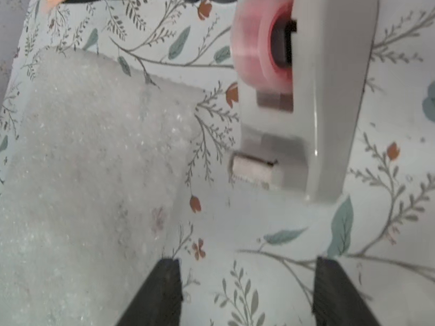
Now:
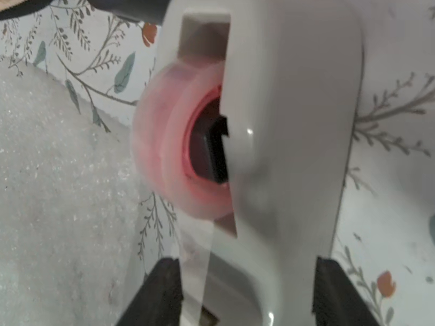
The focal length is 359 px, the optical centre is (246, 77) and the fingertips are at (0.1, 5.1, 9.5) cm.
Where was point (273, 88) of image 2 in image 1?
[326, 4]
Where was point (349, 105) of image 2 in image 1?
[369, 36]
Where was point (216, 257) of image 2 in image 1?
[272, 136]
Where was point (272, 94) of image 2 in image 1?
[326, 7]
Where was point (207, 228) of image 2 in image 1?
[266, 116]
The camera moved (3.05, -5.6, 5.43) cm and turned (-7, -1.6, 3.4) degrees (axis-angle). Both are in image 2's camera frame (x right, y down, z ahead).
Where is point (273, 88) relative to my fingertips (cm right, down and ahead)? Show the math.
Same point in image 1: (326, 4)
Lens distortion: small
Without the rotation = (326, 4) rotated by (7, 1.6, -3.4) degrees = (334, -49)
Shift in y = -49 - 88 = -137 px
Pixels from centre = -49 - 77 = -126 px
Depth = (focal length × move down - pixels from centre × move ahead) / shift = (359 × (-5.6) - (-126) × 5.43) / (-137) = (-2010.4 - (-684.18)) / (-137) = -1326.22 / (-137) = 9.7 cm
Right of the camera = (x - centre x) × depth / focal length = (273 - 246) × 9.7 / 359 = 0.7 cm
Down from the camera = (y - centre y) × depth / focal length = (88 - 77) × 9.7 / 359 = 0.3 cm
Offset = (right, down, depth) - fingertips = (0.7, 0.3, 9.7) - (0.1, 5.1, 9.5) = (0.6, -4.8, 0.2) cm
Would the fingertips close on that exact spot? no
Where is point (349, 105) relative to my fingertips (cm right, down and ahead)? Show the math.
Same point in image 1: (369, 36)
Lens distortion: small
Without the rotation = (369, 36) rotated by (7, 1.6, -3.4) degrees = (379, -18)
Shift in y = -18 - 105 = -123 px
Pixels from centre = -18 - 77 = -95 px
Depth = (focal length × move down - pixels from centre × move ahead) / shift = (359 × (-5.6) - (-95) × 5.43) / (-123) = (-2010.4 - (-515.85)) / (-123) = -1494.55 / (-123) = 12.2 cm
Right of the camera = (x - centre x) × depth / focal length = (349 - 246) × 12.2 / 359 = 3.5 cm
Down from the camera = (y - centre y) × depth / focal length = (105 - 77) × 12.2 / 359 = 1.0 cm
Offset = (right, down, depth) - fingertips = (3.5, 1.0, 12.2) - (0.1, 5.1, 9.5) = (3.4, -4.1, 2.7) cm
Would the fingertips close on that exact spot? no
